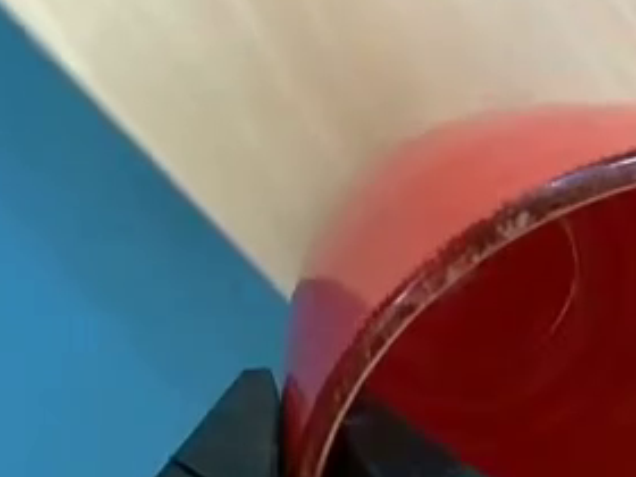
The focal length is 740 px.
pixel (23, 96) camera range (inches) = 8.2
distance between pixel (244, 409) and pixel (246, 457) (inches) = 0.6
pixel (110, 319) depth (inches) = 9.0
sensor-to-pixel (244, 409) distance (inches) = 3.5
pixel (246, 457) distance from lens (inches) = 2.9
